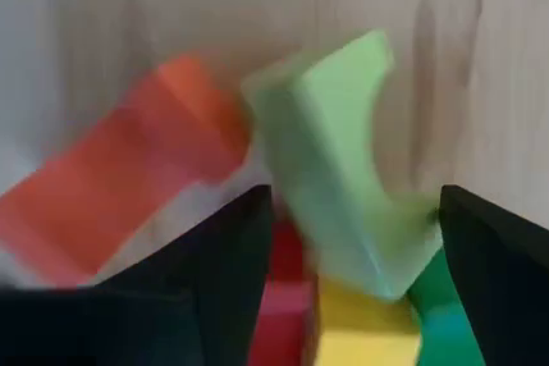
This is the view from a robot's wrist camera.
Measure longest side of the orange block seen at (105, 193). Use millimeters. Number only.
68
Is the breadth of the orange block seen at (105, 193) smaller than 10 mm?
no
Compute the depth of the light green block seen at (333, 177) in camera coordinates. Use millimeters. Number only.
90
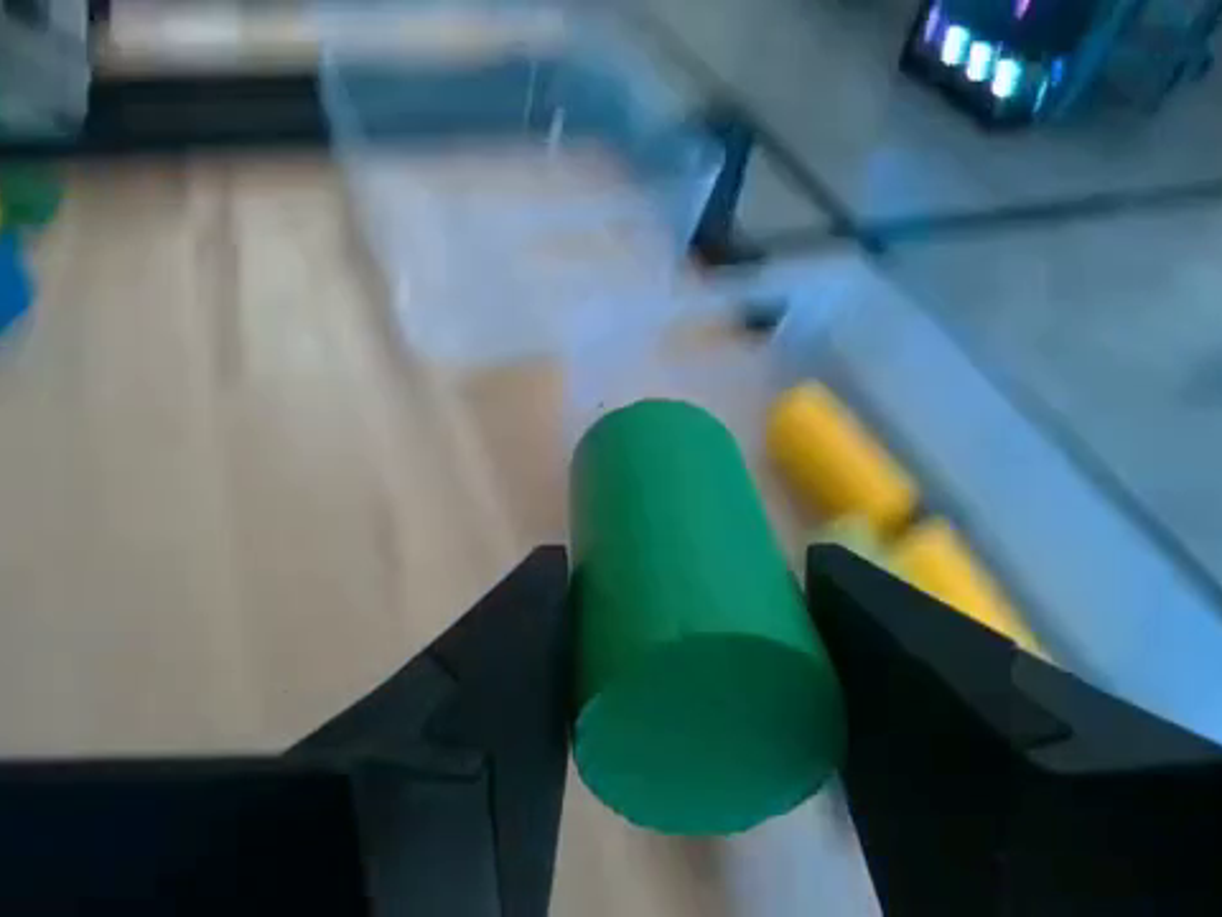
Measure longest side of the green cylinder seen at (686, 625). Use millimeters. Number only.
56
Is the breadth of the green cylinder seen at (686, 625) smaller than 10 mm?
no
Compute the depth of the green cylinder seen at (686, 625) in camera coordinates. Use millimeters. Number only.
79
